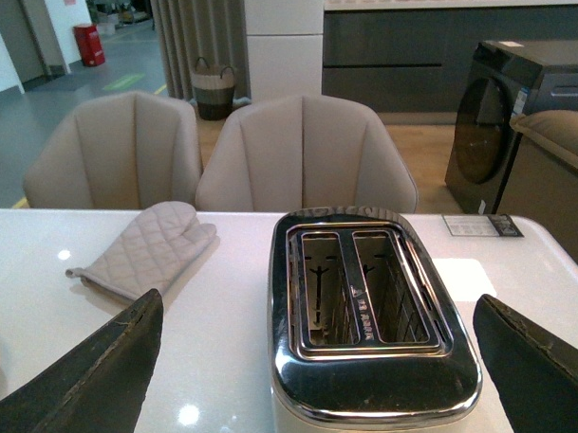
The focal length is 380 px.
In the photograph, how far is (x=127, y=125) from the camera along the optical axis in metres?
0.975

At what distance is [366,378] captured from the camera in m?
0.256

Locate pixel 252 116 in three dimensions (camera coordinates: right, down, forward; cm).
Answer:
(-8.4, -23.4, 88.2)

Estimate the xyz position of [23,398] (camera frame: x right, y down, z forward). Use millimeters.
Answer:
(-45, 31, 62)

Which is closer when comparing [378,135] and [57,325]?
[57,325]

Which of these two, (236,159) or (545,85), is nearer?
(236,159)

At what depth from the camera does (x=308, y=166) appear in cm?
92.8

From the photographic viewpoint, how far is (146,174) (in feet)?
3.257

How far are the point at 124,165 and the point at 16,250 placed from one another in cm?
37.7

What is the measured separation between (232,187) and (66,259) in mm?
362

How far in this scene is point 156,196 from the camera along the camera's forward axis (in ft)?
3.266

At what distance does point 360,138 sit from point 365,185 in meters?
0.110

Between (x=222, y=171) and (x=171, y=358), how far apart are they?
18.20 inches

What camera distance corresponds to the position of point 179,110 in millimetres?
916

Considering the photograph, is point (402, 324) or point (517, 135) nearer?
point (402, 324)

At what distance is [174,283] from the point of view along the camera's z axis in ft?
2.000

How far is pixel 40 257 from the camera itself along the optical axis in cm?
66.9
